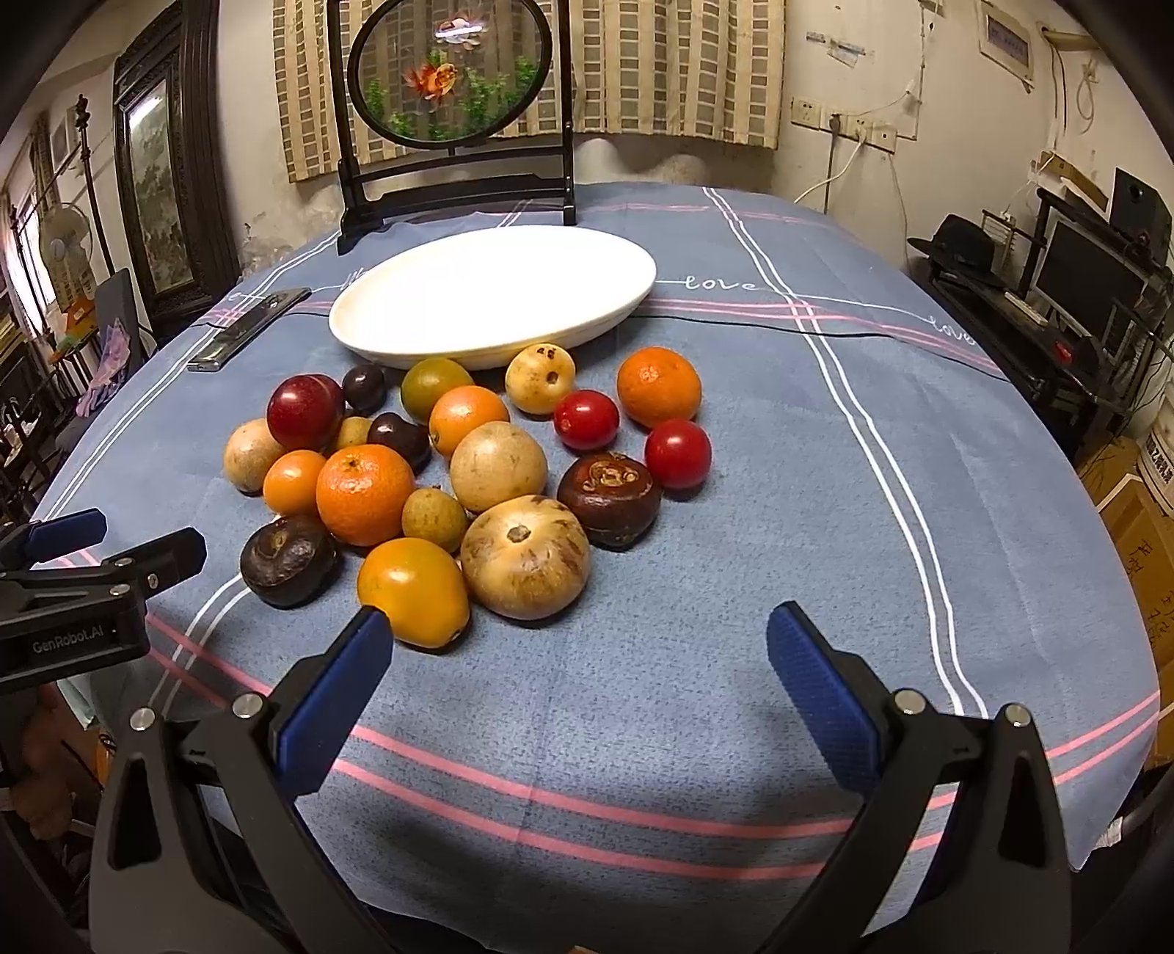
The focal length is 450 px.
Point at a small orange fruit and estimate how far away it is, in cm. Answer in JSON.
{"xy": [412, 591], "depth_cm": 13.6}
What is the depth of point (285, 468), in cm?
18.0
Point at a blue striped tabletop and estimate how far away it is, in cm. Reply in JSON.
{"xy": [734, 514], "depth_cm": 18.9}
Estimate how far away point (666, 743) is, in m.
0.120
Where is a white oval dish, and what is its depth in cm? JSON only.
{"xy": [493, 294], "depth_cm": 34.9}
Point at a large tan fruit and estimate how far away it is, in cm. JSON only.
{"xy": [524, 556], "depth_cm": 14.4}
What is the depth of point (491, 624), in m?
0.157
